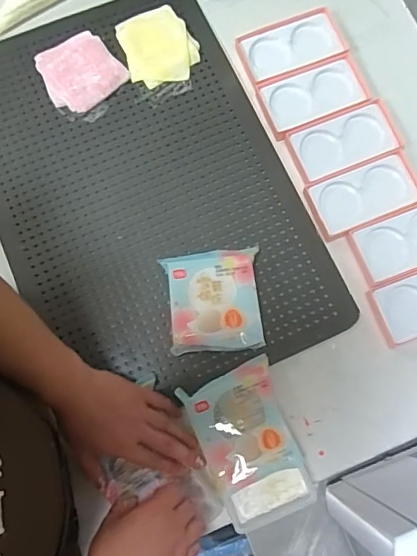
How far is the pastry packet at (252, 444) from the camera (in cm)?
59.7
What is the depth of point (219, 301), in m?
0.61
